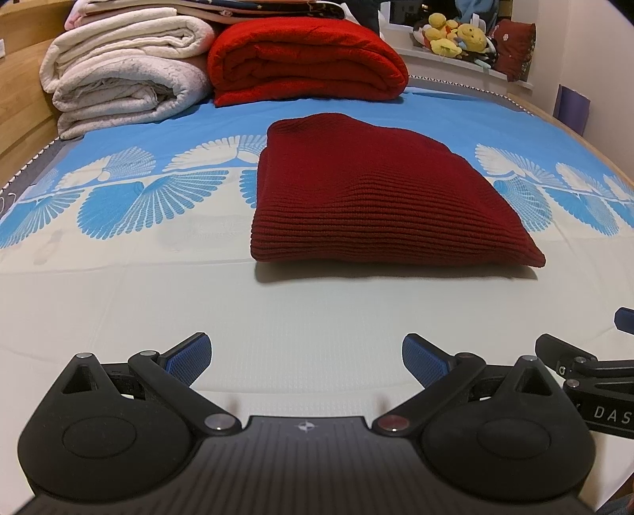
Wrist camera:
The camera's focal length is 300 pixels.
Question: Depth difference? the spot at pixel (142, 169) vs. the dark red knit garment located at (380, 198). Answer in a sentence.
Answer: Measured from the camera, the spot at pixel (142, 169) sits behind the dark red knit garment located at (380, 198) by 20.1 cm.

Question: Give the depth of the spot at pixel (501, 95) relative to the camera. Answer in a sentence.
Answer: The spot at pixel (501, 95) has a depth from the camera of 106.2 cm.

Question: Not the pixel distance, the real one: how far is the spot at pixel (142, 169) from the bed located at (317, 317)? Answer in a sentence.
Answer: The distance separating the spot at pixel (142, 169) and the bed located at (317, 317) is roughly 42.8 cm.

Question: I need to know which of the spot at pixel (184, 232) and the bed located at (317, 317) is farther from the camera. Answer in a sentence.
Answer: Of the spot at pixel (184, 232) and the bed located at (317, 317), the one sitting further away is the spot at pixel (184, 232).

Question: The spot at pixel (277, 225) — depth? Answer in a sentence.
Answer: The camera is separated from the spot at pixel (277, 225) by 25.3 cm.

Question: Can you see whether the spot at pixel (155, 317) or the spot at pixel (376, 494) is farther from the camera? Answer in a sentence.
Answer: When the spot at pixel (155, 317) and the spot at pixel (376, 494) are compared by camera distance, the farther is the spot at pixel (155, 317).

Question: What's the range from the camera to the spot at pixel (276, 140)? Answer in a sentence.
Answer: From the lens, the spot at pixel (276, 140) is about 36.3 cm away.

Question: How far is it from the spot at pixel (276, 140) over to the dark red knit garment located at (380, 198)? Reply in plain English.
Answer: Straight-line distance, the spot at pixel (276, 140) to the dark red knit garment located at (380, 198): 18.8 cm.

